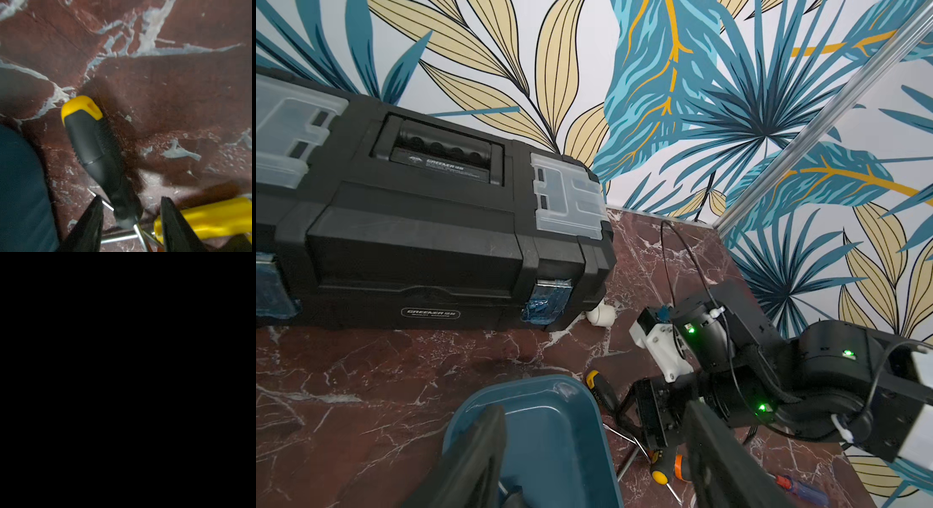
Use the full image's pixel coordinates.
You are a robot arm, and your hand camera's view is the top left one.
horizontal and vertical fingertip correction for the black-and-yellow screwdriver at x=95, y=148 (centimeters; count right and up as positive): -2, +4
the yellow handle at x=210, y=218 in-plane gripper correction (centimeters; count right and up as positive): +5, +0
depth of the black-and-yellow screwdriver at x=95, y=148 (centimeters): 9
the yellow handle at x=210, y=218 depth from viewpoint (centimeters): 9
